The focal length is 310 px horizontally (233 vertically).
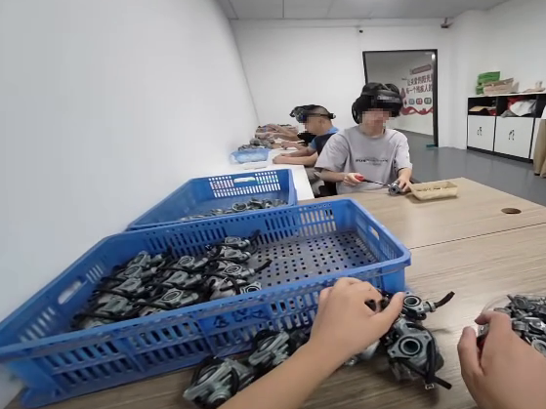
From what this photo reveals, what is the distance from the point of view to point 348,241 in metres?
0.826

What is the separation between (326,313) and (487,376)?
0.657 feet

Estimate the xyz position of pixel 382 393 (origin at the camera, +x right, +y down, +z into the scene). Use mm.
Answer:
(140, 328, 391)

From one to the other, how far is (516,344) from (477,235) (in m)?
0.543

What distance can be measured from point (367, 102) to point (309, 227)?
2.983 feet

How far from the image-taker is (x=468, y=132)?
16.087 ft

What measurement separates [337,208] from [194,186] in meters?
0.758

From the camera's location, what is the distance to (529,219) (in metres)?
0.743

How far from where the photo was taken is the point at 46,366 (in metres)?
0.549

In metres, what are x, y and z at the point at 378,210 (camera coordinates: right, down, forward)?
(0.379, 0.031, 1.088)

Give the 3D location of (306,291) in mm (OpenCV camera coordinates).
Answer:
(55, 183, 507)

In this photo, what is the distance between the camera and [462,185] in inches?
42.81

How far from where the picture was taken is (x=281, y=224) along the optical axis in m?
0.942

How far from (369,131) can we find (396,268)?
48.08 inches

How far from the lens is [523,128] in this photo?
11.744 ft

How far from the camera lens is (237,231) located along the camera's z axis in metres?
0.894

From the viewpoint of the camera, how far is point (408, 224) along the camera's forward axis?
0.921 metres
